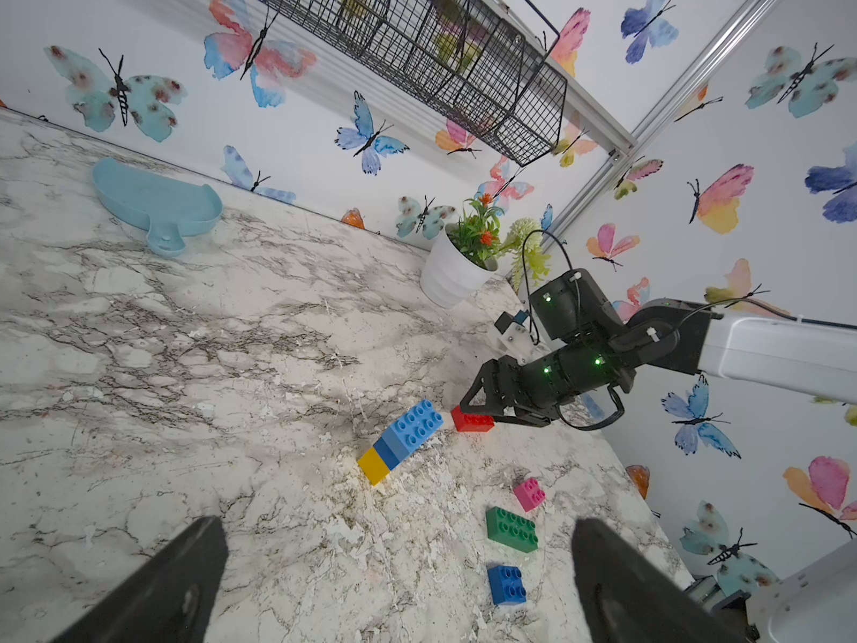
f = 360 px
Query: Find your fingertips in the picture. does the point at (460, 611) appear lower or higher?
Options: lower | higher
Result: lower
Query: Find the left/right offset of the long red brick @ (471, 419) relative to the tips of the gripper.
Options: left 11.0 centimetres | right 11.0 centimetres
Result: right 11.0 centimetres
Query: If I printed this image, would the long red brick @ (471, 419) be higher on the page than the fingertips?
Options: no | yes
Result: yes
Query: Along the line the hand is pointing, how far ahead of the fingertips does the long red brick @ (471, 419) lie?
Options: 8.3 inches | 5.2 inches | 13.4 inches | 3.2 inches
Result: 13.4 inches
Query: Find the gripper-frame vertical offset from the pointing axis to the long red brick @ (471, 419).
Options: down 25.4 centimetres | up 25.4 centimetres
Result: down 25.4 centimetres
